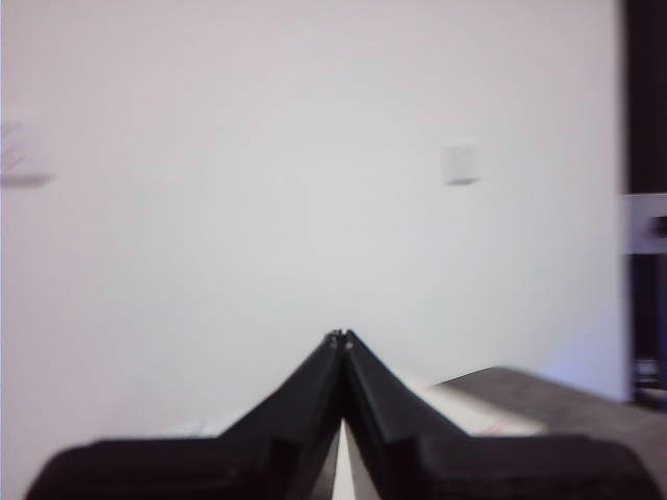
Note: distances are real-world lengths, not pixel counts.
Euclidean the spot at x=434, y=315–the spot at x=168, y=30: 75.2 cm
the spot at x=206, y=281 distance from lens: 76.6 cm
measured distance the spot at x=486, y=210 to the spot at x=166, y=36: 77.3 cm
the spot at x=486, y=210 depth (from camera): 113.3 cm
camera-nearest of the spot at x=168, y=30 and the spot at x=434, y=315: the spot at x=168, y=30
farther target (the spot at x=453, y=371, the spot at x=594, y=29): the spot at x=594, y=29
lens-to-spot at x=166, y=36 distance: 71.0 cm
Distance (the spot at x=206, y=281, the spot at x=453, y=371): 63.9 cm
